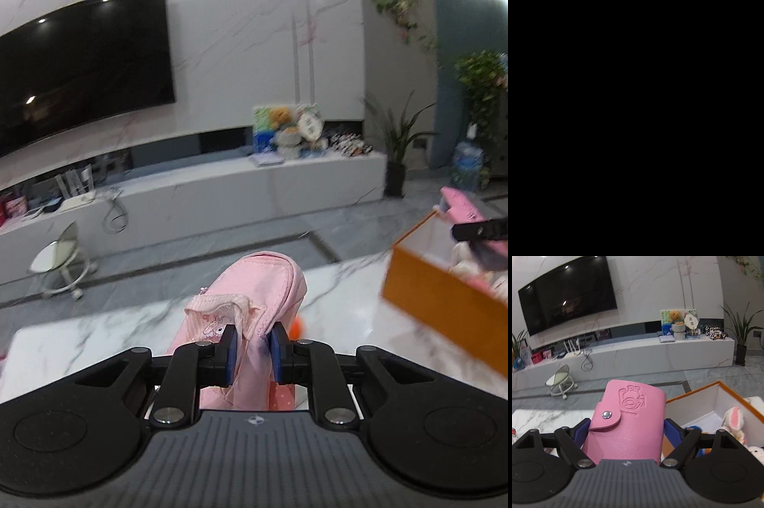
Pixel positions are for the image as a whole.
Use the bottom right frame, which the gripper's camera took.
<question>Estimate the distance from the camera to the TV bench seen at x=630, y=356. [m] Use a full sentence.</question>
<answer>The TV bench seen at x=630, y=356 sits 1.45 metres from the camera.</answer>
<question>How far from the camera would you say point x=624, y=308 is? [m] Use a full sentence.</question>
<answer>From where the picture was taken, point x=624, y=308 is about 1.42 metres away.</answer>
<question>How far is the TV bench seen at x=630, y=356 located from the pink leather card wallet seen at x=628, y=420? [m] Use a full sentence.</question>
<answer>From the TV bench seen at x=630, y=356 to the pink leather card wallet seen at x=628, y=420 it is 1.36 metres.</answer>
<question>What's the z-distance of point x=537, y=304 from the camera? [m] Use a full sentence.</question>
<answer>Point x=537, y=304 is at a depth of 1.25 metres.</answer>
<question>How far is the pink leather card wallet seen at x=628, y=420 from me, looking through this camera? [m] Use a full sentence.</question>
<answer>The pink leather card wallet seen at x=628, y=420 sits 0.12 metres from the camera.</answer>
